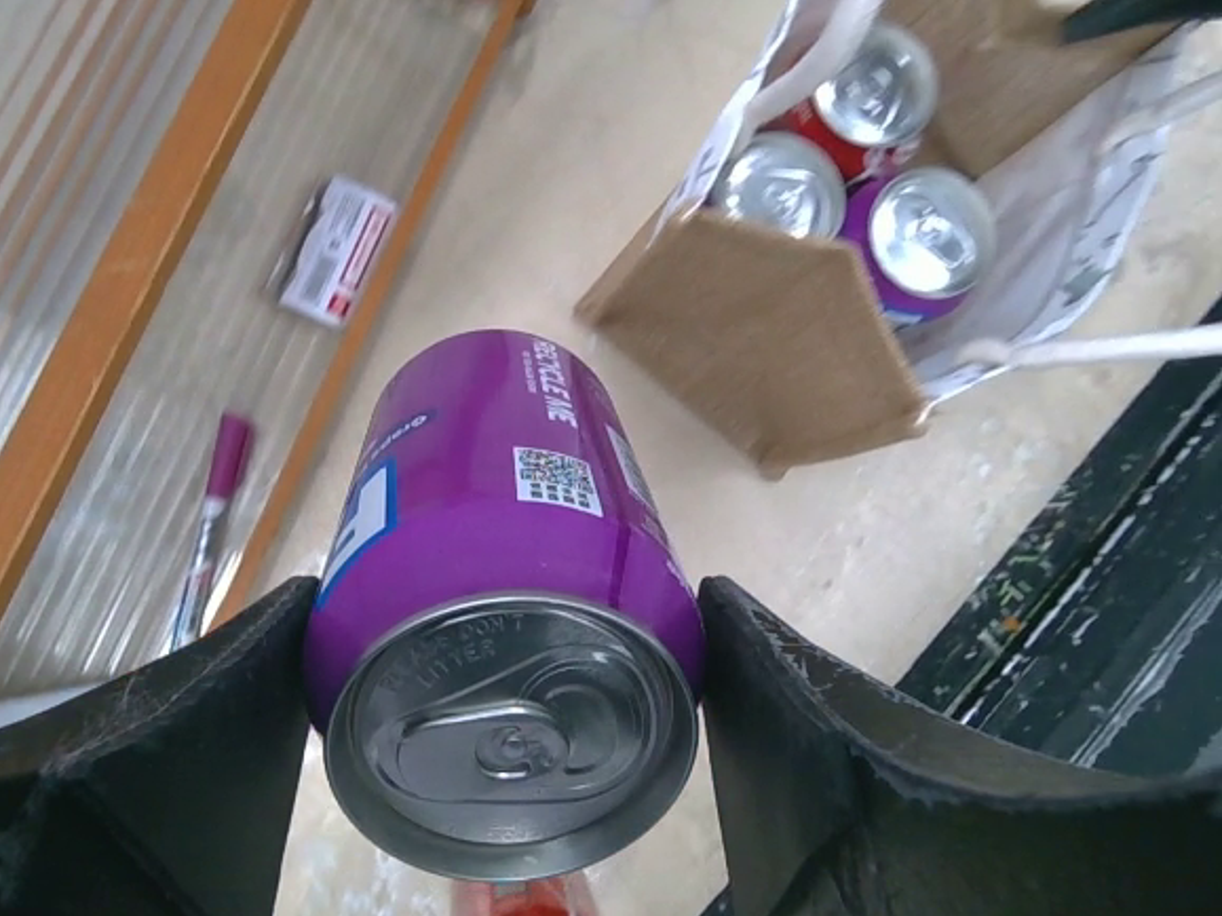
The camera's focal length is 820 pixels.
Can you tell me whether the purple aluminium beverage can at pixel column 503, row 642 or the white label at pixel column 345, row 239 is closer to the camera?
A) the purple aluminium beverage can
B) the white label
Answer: A
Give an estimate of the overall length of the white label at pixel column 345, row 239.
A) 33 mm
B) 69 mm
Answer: B
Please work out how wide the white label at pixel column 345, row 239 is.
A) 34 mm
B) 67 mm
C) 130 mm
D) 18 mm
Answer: A
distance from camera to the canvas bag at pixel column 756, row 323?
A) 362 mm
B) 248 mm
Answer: A
